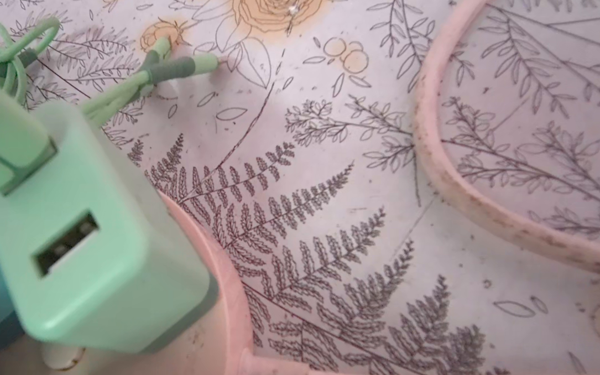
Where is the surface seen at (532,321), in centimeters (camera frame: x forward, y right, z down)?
(11.7, 6.1, 3.5)

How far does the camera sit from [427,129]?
0.13m

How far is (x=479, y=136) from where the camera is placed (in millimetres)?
138

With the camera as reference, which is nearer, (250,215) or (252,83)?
(250,215)

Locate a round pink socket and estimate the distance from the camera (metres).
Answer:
(179, 362), 0.088 metres

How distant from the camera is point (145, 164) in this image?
14.5 cm

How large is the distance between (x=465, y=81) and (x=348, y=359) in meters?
0.10

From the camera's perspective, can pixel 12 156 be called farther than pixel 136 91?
No

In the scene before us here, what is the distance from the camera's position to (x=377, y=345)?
0.12 m

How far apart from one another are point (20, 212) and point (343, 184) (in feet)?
0.33

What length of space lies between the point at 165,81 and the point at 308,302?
0.349 feet

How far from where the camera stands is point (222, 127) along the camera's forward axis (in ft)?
0.49

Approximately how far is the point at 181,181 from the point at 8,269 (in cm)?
8.5

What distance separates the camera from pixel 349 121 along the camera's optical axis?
0.14 meters

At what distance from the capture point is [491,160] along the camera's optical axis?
0.14 m

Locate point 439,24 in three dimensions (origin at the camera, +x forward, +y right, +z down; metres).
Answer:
(0.155, 0.047, -0.054)

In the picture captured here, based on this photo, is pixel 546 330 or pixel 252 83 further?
pixel 252 83

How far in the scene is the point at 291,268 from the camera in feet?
0.41
